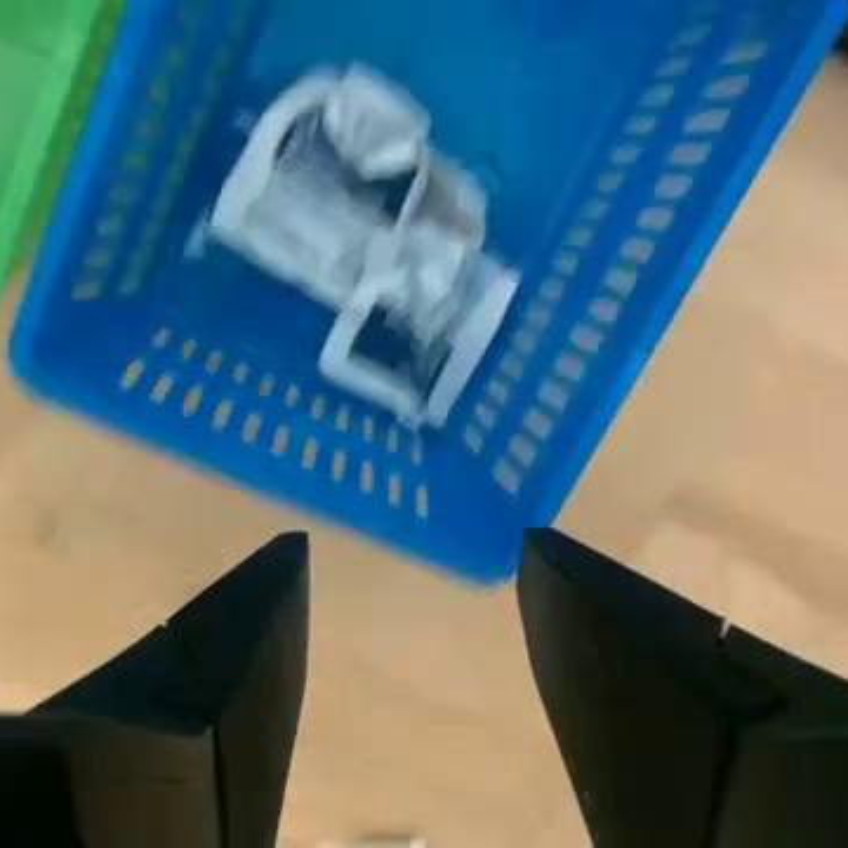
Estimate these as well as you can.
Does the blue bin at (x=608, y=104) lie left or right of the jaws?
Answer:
Right
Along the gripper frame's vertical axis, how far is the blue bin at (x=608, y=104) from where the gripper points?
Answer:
2.6 in up
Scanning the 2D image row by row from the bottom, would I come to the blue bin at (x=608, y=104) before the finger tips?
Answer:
No
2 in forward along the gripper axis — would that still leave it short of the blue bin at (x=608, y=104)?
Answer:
Yes
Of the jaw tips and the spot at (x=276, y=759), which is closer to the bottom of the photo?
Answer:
The spot at (x=276, y=759)
